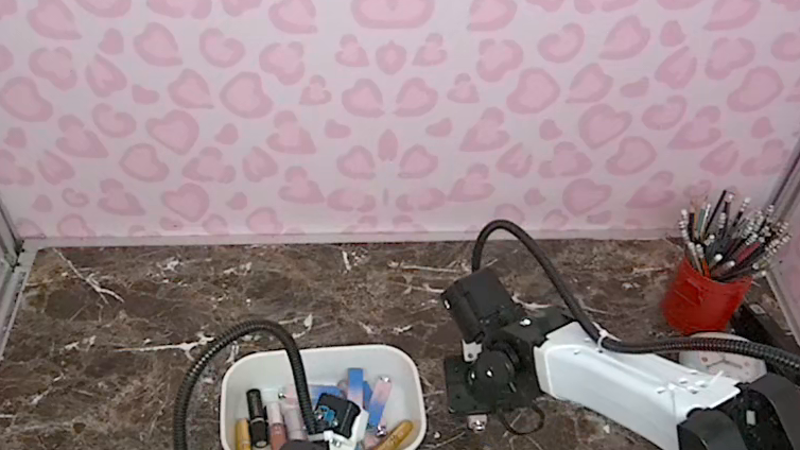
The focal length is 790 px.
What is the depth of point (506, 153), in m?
1.159
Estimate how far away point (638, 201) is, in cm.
123.5
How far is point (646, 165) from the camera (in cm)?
118.5
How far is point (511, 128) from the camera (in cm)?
113.5
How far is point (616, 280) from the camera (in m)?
1.190
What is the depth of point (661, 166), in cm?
118.6
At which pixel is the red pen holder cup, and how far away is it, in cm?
(694, 303), 105.5 cm
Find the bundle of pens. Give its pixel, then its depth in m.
(726, 239), 1.047 m
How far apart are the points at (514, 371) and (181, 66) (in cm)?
62.0
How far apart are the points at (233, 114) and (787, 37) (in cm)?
73.7
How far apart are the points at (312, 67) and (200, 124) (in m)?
0.185
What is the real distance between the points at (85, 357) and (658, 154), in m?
0.876
